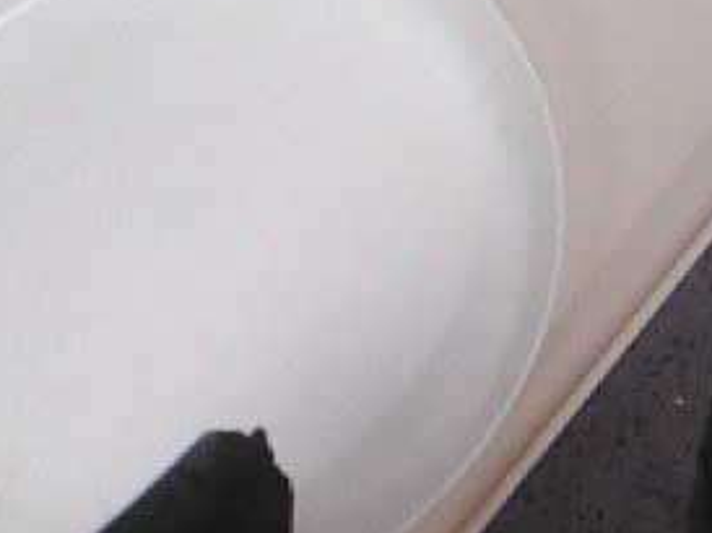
distance from camera to pixel (461, 313) (mm)?
Answer:
291 mm
Find the distance between pixel (378, 414) and the camera. Report lengths in mm.
Answer:
288 mm
Find the depth of pixel (178, 300). Report lengths in mm.
Answer:
306 mm
Say whether pixel (131, 443) is located less than 460 mm from the camera that shot this.
Answer:
yes
So how far away from us is pixel (219, 282) in this picture (mm)?
Answer:
305 mm
